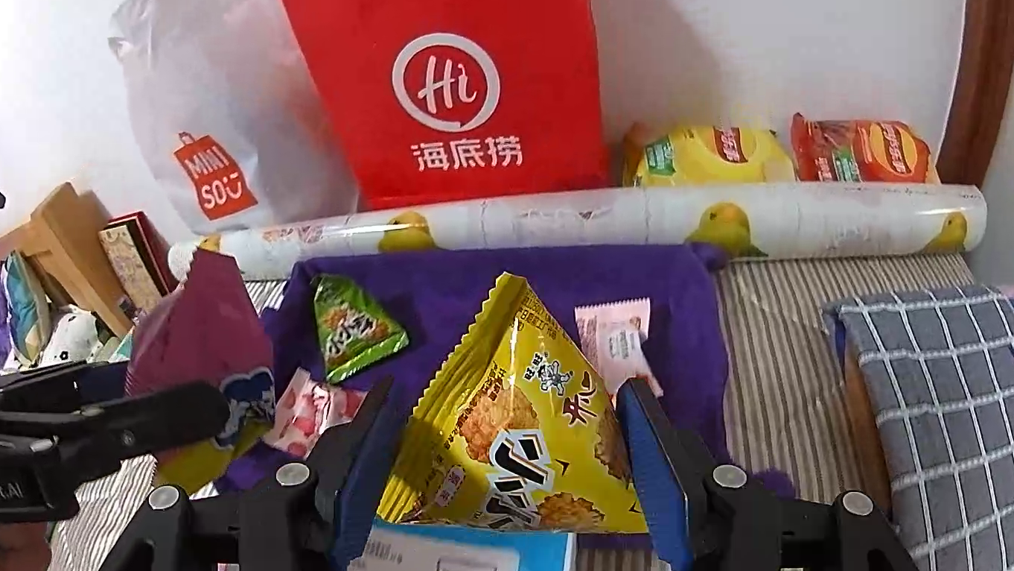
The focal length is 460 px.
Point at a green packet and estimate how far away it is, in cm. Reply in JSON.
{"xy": [353, 330], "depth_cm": 32.4}
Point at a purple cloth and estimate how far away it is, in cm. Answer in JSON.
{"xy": [471, 283], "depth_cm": 36.4}
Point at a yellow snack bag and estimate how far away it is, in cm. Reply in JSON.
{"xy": [525, 446], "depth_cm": 9.4}
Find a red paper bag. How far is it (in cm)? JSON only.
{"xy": [458, 75], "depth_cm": 31.6}
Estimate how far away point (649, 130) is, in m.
0.42
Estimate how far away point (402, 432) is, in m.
0.11
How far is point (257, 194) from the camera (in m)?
0.38
